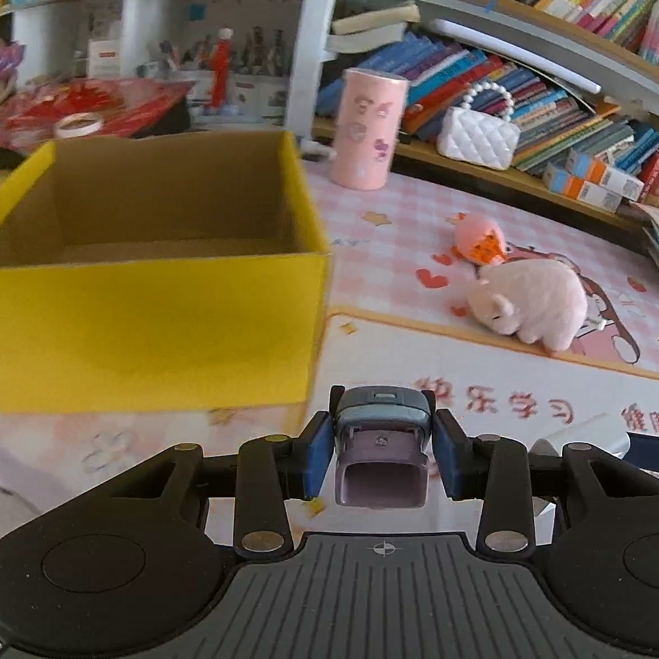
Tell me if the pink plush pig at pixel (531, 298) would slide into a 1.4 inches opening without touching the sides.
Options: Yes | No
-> No
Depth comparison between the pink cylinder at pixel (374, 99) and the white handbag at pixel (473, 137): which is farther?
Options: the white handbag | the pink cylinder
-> the white handbag
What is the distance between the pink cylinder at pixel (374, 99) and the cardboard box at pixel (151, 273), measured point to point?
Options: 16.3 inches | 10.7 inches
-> 16.3 inches
